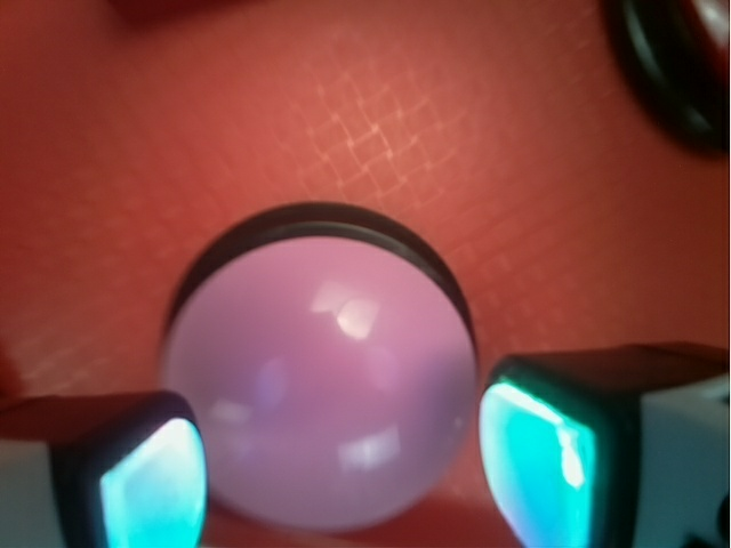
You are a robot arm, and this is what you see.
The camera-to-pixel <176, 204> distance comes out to 10.6 centimetres.
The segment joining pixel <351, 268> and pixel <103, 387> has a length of 8.9 centimetres.
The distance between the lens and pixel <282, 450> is 8.1 centimetres.
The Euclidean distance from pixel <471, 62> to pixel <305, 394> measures 10.3 centimetres.
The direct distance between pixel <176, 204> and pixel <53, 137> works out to 4.1 centimetres.
